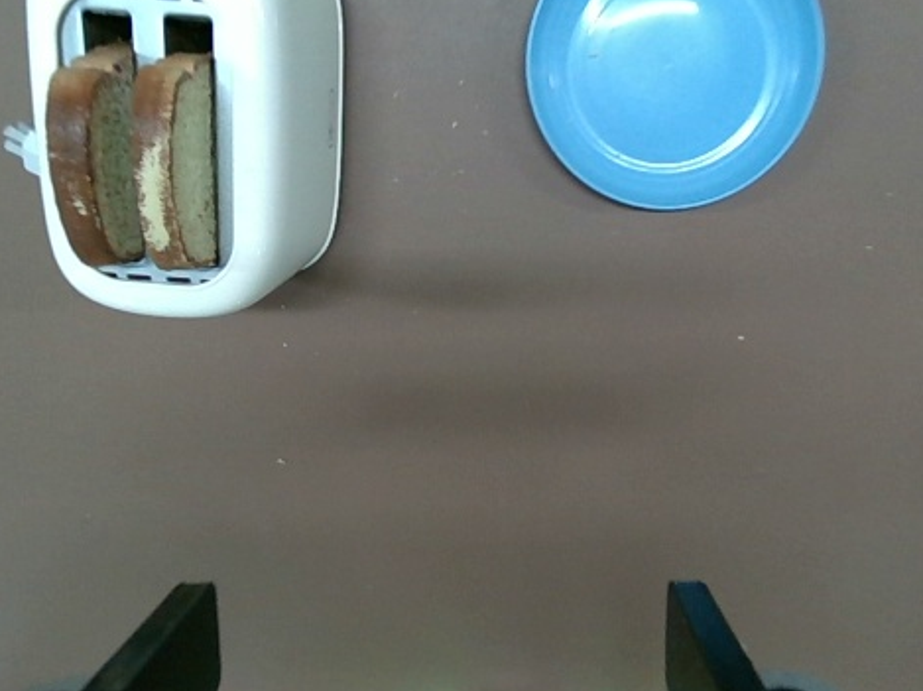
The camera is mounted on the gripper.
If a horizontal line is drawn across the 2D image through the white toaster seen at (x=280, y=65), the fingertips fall below it.
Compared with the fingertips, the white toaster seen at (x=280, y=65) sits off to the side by 10.0 cm to the left.
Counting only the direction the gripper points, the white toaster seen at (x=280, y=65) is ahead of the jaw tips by 24.6 cm.
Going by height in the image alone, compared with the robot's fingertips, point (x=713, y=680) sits lower.
